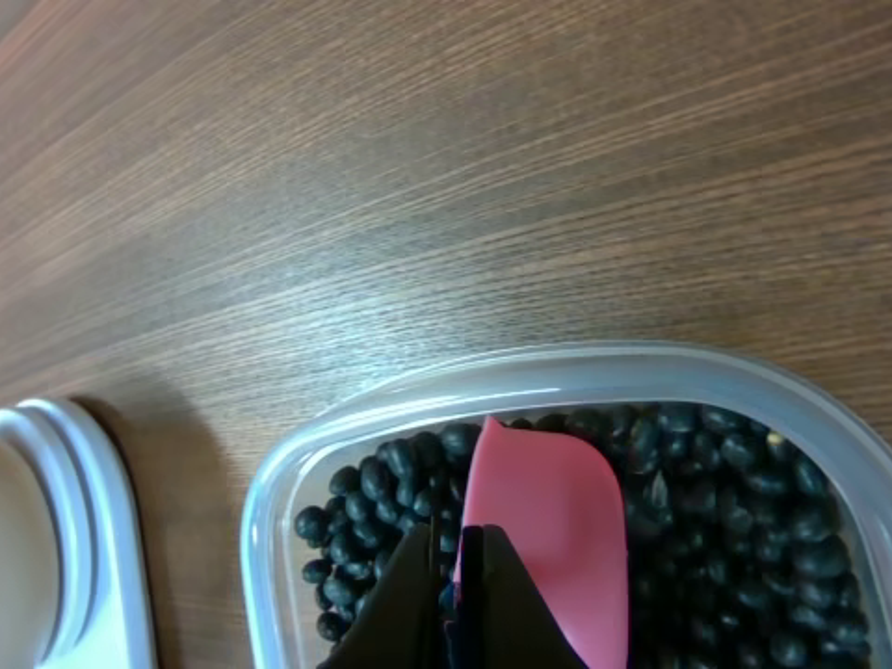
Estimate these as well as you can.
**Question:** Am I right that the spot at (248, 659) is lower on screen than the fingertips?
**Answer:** yes

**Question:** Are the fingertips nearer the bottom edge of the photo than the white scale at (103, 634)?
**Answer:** no

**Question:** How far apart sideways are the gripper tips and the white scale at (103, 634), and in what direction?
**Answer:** left 18.3cm

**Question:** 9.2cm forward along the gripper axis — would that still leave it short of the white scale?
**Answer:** yes

